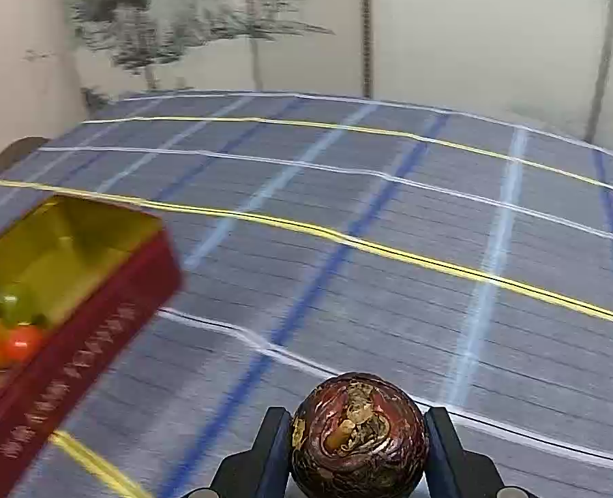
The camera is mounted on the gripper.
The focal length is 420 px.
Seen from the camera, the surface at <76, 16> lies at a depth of 1.388 m.
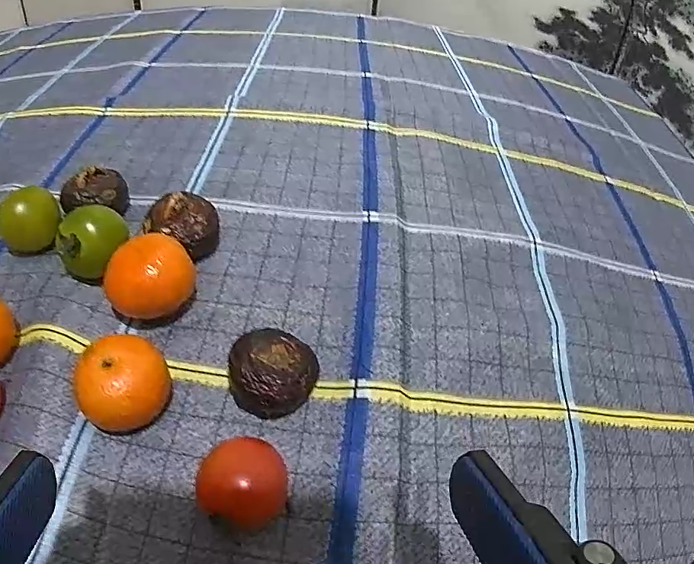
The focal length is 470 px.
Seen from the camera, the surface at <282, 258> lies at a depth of 0.234 m.
